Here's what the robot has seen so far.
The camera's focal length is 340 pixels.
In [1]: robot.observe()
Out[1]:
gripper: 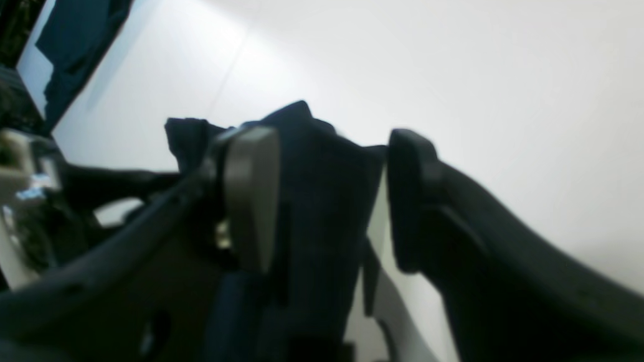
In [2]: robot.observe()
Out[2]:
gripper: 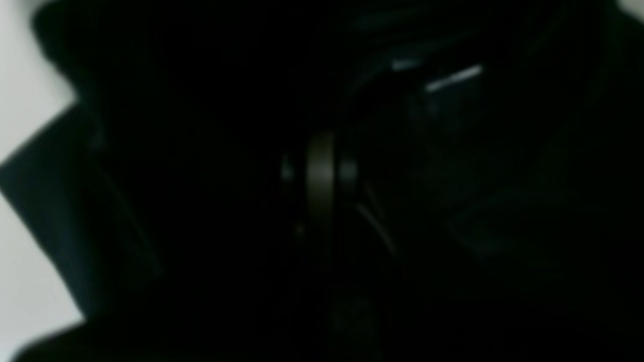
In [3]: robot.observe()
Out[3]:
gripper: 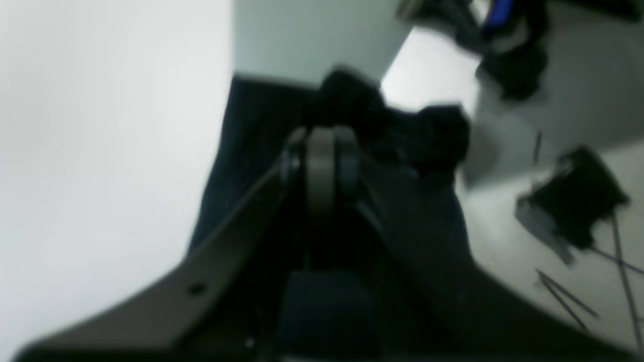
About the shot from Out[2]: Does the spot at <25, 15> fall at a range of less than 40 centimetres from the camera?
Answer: Yes
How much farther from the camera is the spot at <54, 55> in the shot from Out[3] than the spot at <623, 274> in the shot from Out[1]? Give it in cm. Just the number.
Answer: 15.7
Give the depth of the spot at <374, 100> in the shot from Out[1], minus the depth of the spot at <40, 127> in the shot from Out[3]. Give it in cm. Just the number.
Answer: -4.1
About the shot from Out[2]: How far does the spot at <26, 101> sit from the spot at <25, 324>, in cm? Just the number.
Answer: 11.1
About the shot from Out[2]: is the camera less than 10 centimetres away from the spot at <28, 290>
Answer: No
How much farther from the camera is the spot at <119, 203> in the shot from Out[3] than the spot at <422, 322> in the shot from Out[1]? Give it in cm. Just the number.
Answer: 9.0
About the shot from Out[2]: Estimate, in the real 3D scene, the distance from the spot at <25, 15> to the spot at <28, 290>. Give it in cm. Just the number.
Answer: 13.3
